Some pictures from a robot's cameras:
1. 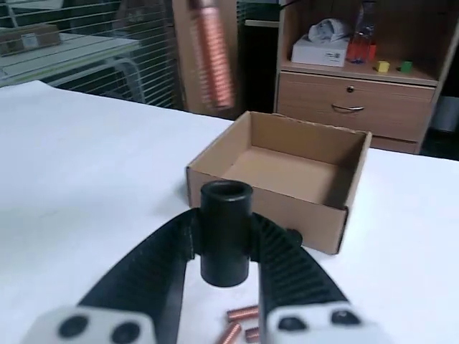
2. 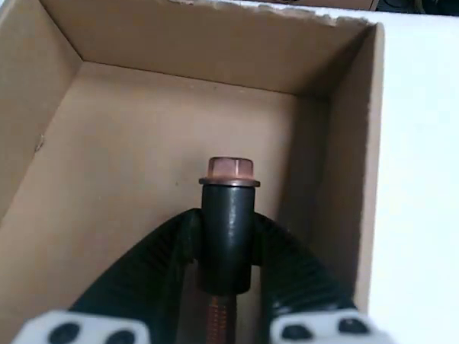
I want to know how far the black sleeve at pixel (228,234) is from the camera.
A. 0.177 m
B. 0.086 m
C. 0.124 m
C.
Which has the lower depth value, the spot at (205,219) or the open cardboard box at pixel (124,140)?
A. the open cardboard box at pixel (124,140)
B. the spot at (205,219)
B.
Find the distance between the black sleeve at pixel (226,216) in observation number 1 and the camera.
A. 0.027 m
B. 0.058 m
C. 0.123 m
C.
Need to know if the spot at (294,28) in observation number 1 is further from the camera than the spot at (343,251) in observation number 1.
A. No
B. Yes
B.
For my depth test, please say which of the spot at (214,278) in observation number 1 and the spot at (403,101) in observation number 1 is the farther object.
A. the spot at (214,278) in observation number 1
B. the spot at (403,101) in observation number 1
B.
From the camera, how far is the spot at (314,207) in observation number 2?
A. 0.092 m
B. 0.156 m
B.
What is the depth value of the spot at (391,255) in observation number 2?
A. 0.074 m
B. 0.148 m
B.
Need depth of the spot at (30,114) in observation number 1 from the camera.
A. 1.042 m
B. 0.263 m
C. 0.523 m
C.
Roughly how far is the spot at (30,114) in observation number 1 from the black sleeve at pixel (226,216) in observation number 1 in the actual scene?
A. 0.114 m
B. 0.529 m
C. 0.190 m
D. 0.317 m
B.
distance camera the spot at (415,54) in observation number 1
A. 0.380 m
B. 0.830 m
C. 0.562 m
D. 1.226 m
D.
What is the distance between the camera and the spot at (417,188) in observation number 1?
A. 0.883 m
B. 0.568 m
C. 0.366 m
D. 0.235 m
C.
